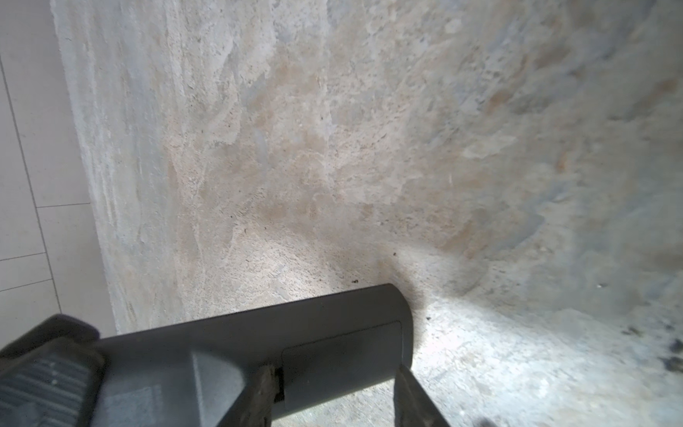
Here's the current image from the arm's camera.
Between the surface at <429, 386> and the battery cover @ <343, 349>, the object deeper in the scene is the surface at <429, 386>.
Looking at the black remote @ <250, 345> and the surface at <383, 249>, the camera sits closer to the black remote @ <250, 345>.
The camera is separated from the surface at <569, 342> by 9.9 centimetres.
